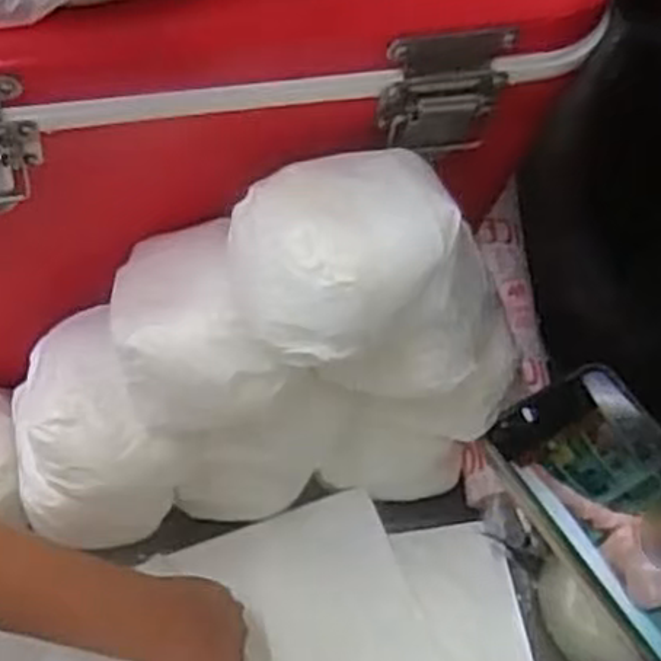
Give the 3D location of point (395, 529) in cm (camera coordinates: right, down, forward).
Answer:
(3.4, 10.9, 54.4)

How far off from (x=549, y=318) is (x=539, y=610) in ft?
0.53

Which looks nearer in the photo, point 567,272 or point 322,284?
point 322,284

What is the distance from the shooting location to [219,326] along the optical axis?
37.4 cm

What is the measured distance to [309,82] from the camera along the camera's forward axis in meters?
0.35

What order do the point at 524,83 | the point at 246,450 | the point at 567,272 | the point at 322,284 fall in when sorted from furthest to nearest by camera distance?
the point at 567,272 → the point at 246,450 → the point at 524,83 → the point at 322,284

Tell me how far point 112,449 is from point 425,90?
0.19m

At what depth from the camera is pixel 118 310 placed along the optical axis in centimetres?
38.6

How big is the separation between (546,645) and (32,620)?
283 mm

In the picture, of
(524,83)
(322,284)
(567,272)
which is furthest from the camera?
(567,272)

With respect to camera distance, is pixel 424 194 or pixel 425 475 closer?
pixel 424 194

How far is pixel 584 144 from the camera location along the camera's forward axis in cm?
52.1

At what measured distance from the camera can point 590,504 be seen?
47.3 cm

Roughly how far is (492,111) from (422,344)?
93 millimetres

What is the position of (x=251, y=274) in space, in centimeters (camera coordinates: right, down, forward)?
(-2.9, -2.0, 35.1)

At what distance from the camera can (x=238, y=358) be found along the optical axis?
14.57 inches

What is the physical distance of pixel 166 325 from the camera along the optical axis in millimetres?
376

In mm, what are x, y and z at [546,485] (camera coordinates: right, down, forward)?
(99, 72, 474)

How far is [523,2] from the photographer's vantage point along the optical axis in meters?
0.35

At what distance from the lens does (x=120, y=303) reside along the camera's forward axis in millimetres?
388

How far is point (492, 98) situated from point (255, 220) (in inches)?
4.06

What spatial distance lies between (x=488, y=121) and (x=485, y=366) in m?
0.11

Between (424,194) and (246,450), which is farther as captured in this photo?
(246,450)
